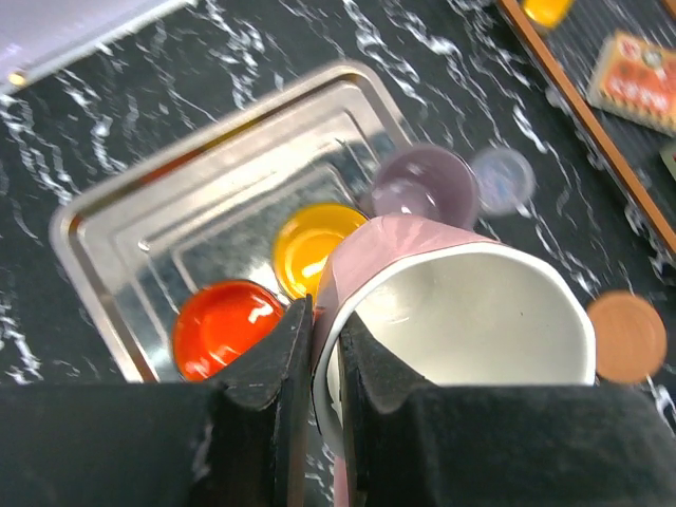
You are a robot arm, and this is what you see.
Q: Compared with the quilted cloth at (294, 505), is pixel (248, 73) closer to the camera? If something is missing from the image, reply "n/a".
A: n/a
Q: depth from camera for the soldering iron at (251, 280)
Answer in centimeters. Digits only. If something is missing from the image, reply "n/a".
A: n/a
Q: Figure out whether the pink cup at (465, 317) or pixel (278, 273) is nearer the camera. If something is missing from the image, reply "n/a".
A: pink cup at (465, 317)
